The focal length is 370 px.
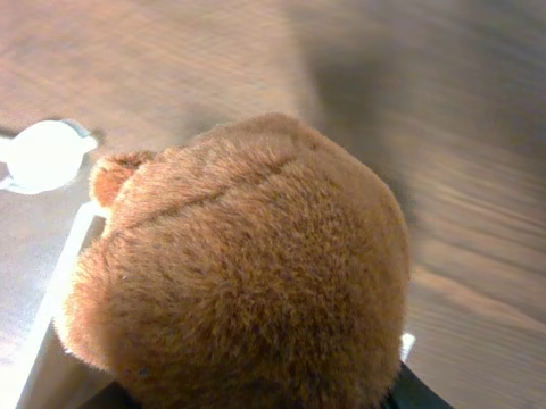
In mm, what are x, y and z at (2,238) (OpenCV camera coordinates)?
(-225, 28, 301)

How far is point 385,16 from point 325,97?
0.250 ft

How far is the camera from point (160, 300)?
0.062 meters

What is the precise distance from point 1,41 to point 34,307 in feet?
0.721

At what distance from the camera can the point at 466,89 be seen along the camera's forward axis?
0.286 metres

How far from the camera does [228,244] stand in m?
0.063

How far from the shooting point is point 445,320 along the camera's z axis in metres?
0.298

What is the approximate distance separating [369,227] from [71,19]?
32.2 centimetres

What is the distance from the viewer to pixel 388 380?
0.203 feet

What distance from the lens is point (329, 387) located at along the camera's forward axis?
0.200 feet

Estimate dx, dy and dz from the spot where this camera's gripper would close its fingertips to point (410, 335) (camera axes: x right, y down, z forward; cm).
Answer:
(11.2, 7.2, 20.4)

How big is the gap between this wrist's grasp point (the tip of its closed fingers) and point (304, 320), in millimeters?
37

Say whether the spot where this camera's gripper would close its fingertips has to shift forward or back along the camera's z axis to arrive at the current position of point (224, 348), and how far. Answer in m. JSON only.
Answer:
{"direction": "back", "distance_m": 0.036}

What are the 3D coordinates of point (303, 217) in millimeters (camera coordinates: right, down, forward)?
(5, 2, 65)

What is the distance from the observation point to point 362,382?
6.3cm

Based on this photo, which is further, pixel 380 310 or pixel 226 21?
pixel 226 21

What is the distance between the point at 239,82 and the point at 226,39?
1.38 inches

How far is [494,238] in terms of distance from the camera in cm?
29.3

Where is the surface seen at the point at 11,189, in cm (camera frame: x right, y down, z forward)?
(-21.5, -1.3, 29.9)

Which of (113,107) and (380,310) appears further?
(113,107)

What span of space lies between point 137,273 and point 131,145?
25.5cm

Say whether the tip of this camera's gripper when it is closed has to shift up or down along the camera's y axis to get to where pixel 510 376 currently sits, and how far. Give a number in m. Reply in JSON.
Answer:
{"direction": "down", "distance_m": 0.105}

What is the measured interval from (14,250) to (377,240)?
33.1 cm

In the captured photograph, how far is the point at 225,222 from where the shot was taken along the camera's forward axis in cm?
6.5
